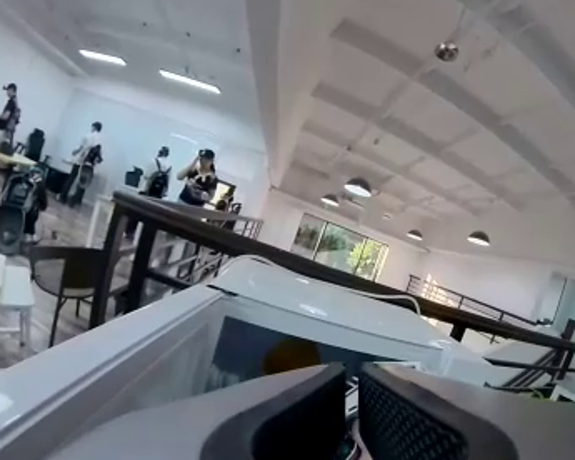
Q1. Calculate the distance from pixel 547,209 to pixel 412,35.
a) 3.43 metres b) 6.80 metres c) 4.83 metres d) 2.44 metres
A1. c)

Q2. Is pixel 349,35 more remote from the camera than pixel 289,195?
a) No b) Yes
A2. a)

Q3. camera to pixel 184,254 distance pls
a) 3.68 metres b) 2.33 metres
A3. b)

Q4. How far back is pixel 412,35 relative to pixel 254,307, as seen by the camera?
a) 2.13 metres b) 3.40 metres c) 5.45 metres d) 1.33 metres
A4. a)

Q5. Quick check: how far is pixel 184,254 from pixel 289,195?
a) 2.29 metres b) 4.56 metres
A5. b)

